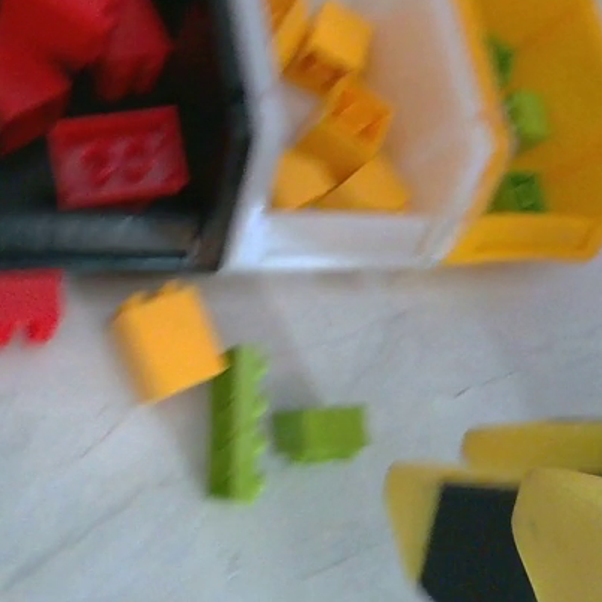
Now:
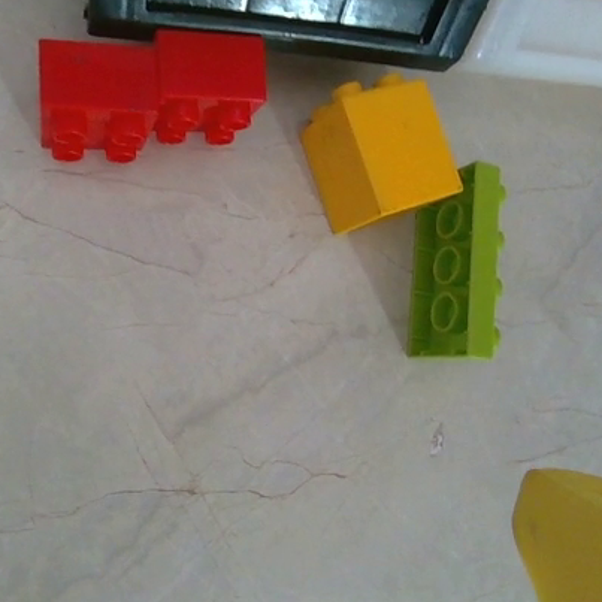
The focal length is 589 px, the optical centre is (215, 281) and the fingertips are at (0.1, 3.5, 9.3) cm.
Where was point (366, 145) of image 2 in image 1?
[146, 343]
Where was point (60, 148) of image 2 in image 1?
out of view
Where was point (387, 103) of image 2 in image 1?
[164, 308]
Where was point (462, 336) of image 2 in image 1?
[233, 484]
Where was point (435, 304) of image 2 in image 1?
[220, 455]
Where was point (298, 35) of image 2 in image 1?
[87, 264]
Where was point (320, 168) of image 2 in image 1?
[124, 352]
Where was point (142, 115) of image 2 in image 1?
out of view
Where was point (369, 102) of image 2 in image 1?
[148, 309]
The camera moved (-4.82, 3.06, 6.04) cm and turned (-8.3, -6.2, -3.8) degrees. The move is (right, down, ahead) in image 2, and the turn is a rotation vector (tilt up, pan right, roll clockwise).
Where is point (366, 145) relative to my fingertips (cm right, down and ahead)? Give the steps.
In image 1: (146, 343)
Lens distortion: small
Without the rotation = (146, 343) rotated by (8.3, 6.2, 3.8) degrees = (209, 255)
Parallax in x = 209 - 366 = -157 px
Pixels from centre = 209 - 215 = -6 px
Depth = (focal length * move right - pixels from centre * move ahead) / parallax = (589 * (-4.82) - (-6) * 6.04) / (-157) = (-2838.98 - (-36.24)) / (-157) = -2802.74 / (-157) = 17.9 cm
Right of the camera = (x - centre x) * depth / focal length = (366 - 215) * 17.9 / 589 = 4.6 cm
Down from the camera = (y - centre y) * depth / focal length = (145 - 281) * 17.9 / 589 = -4.1 cm
Offset = (right, down, depth) - fingertips = (4.6, -4.1, 17.9) - (0.1, 3.5, 9.3) = (4.5, -7.6, 8.6) cm
Between the fingers? no
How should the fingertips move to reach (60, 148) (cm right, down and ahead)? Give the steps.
In image 1: out of view, so can't triangulate
Depth by eye: about 17.0 cm
Right of the camera = (x - centre x) * depth / focal length = (60 - 215) * 17.0 / 589 = -4.5 cm
Down from the camera = (y - centre y) * depth / focal length = (148 - 281) * 17.0 / 589 = -3.8 cm
Offset = (right, down, depth) - fingertips = (-4.5, -3.8, 17.0) - (0.1, 3.5, 9.3) = (-4.6, -7.3, 7.7) cm
Between the fingers? no
